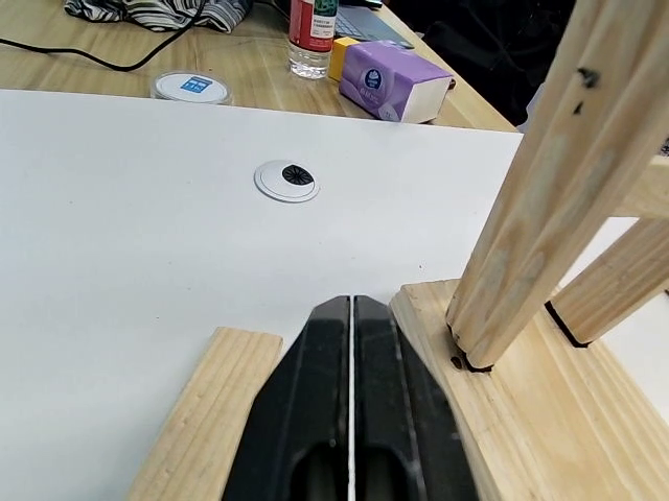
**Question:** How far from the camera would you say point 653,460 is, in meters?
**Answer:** approx. 0.179 meters

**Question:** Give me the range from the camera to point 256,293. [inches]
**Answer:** approx. 8.5 inches

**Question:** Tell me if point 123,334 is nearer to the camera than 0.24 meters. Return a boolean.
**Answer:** true

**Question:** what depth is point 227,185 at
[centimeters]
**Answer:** approx. 27.6 centimeters

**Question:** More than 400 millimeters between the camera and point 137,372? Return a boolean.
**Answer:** false

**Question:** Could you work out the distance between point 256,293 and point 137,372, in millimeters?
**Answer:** approx. 79 millimeters

